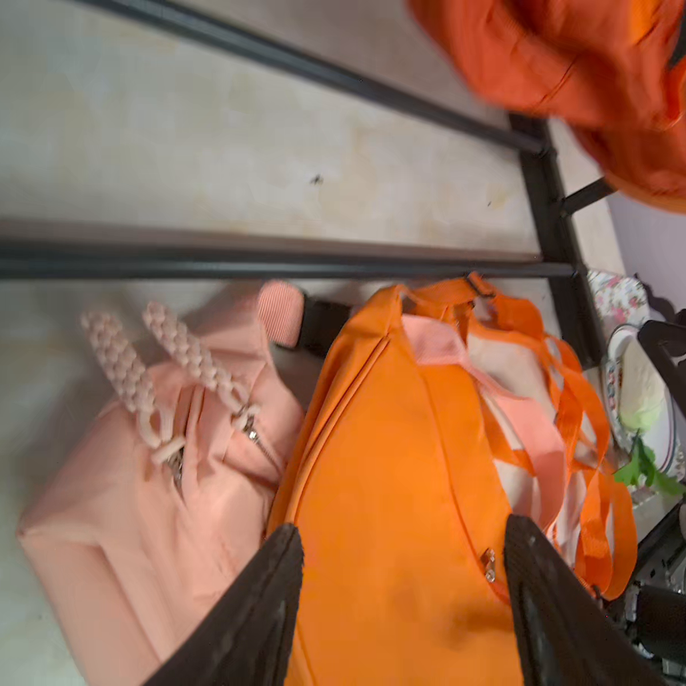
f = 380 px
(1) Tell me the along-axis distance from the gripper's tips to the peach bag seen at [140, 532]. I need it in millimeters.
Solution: Approximately 50 mm
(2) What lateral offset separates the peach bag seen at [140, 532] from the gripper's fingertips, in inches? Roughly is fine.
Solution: Left 4 in
